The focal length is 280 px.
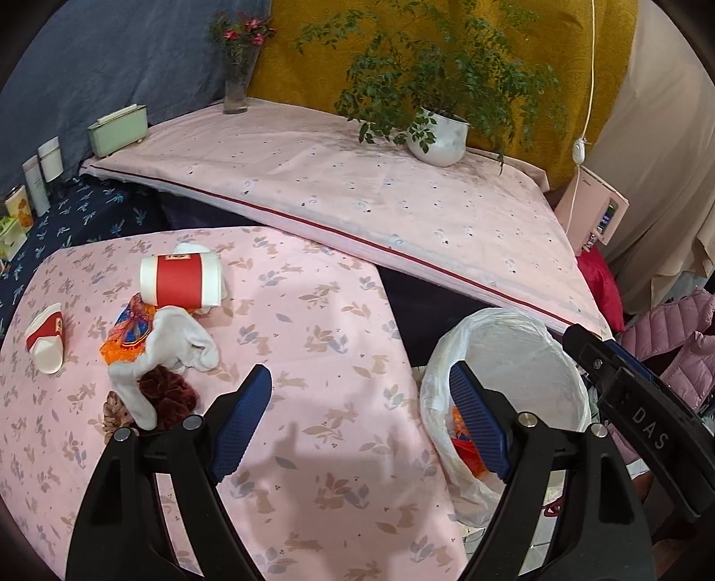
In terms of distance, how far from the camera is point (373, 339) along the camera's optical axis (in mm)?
292

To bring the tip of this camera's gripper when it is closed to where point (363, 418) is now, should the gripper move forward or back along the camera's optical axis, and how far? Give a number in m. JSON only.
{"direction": "forward", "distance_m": 0.101}

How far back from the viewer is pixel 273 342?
0.889 ft

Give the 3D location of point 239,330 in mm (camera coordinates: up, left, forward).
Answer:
(-44, 127, 271)

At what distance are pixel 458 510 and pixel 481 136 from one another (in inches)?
37.71

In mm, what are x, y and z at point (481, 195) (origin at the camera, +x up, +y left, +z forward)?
(217, -283, 562)

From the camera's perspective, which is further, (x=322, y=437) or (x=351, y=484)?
(x=322, y=437)

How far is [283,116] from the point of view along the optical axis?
2.501 ft

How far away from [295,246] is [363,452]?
0.922ft

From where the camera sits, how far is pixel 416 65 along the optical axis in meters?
0.471

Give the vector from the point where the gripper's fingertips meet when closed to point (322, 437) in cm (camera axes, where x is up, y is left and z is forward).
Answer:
(-9.4, 3.1, 8.4)

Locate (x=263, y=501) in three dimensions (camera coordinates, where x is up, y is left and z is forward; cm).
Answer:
(-17.2, 7.7, 16.5)

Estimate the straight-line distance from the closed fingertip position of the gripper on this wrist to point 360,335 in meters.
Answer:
0.163

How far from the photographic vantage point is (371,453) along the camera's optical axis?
8.24 inches

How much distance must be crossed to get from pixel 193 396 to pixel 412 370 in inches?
8.87

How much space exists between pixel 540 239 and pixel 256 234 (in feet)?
1.835

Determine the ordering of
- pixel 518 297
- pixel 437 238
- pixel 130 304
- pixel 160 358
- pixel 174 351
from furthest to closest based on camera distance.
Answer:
pixel 437 238, pixel 518 297, pixel 130 304, pixel 174 351, pixel 160 358

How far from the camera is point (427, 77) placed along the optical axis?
1.697ft

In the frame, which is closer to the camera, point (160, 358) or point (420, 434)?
point (160, 358)

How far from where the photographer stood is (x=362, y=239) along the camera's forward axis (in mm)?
368

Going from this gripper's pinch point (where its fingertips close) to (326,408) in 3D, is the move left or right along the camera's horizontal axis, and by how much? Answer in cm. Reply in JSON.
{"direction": "left", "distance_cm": 2.9}

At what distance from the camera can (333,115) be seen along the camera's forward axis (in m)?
0.858

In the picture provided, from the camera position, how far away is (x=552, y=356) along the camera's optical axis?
1.028ft

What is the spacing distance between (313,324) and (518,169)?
0.868 meters

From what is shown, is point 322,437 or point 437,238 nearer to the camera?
point 322,437

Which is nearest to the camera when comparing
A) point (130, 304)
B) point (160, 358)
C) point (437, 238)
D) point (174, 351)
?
point (160, 358)

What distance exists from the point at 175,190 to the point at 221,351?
35.3cm
